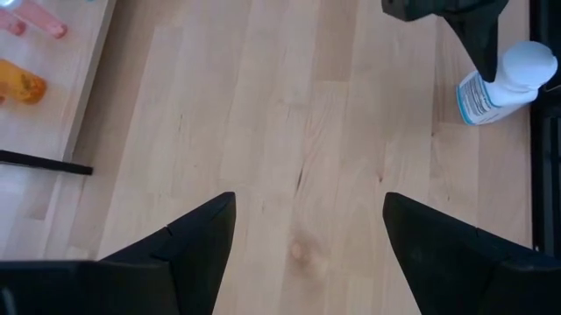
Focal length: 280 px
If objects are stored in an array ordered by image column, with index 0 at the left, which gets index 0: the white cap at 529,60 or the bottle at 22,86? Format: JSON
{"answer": "the bottle"}
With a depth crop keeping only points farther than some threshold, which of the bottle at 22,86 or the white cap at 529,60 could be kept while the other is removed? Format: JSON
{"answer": "the bottle"}
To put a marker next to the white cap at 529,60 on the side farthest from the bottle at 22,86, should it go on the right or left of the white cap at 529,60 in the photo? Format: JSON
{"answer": "right"}
